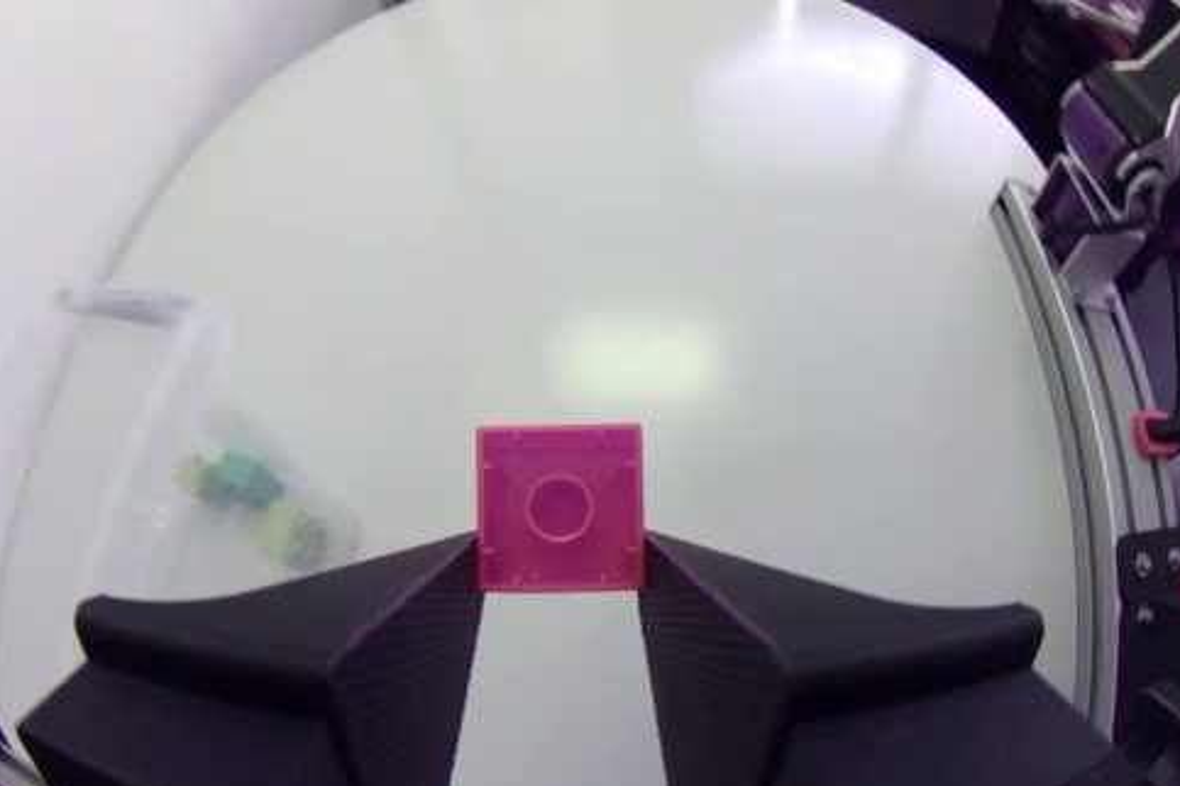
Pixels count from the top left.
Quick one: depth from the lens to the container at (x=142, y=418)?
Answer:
Estimated at 13.3 cm.
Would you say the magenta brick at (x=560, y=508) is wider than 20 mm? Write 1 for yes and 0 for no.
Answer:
1
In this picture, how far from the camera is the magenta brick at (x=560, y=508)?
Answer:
Somewhere near 10.9 cm.
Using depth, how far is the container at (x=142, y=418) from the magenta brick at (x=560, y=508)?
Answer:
13.0 cm or so.
